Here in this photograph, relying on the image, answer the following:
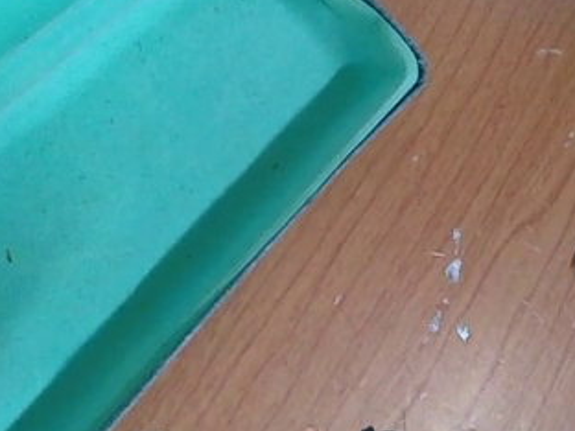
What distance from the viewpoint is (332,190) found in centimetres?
18.7

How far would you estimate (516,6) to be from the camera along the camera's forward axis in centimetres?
23.2

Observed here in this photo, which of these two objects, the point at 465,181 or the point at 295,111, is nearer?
the point at 295,111

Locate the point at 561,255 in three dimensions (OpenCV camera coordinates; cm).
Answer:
(8.1, 1.2, 21.7)

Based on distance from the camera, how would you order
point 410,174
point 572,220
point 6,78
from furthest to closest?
point 572,220
point 410,174
point 6,78

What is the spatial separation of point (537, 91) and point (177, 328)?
14.3 centimetres

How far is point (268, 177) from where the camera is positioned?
0.574 ft

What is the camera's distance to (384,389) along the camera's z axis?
0.181 m

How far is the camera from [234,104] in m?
0.177

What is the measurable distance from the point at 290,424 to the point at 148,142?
0.240ft

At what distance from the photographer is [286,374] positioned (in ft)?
0.560

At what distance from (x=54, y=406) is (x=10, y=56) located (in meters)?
0.071

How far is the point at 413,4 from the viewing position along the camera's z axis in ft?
0.699

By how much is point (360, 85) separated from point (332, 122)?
14 mm

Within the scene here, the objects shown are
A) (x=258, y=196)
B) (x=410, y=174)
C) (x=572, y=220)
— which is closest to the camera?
(x=258, y=196)

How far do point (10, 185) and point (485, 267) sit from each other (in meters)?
0.127

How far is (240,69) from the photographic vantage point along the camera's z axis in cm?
18.0

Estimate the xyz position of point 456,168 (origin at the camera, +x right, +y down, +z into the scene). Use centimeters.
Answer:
(4.8, -1.3, 20.7)

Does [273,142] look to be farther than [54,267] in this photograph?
Yes

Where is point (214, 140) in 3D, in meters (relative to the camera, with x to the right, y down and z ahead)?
(-0.018, -0.018, 0.173)

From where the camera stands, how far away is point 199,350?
162mm

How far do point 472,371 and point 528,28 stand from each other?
0.111 m

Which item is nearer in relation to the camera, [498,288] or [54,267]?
[54,267]
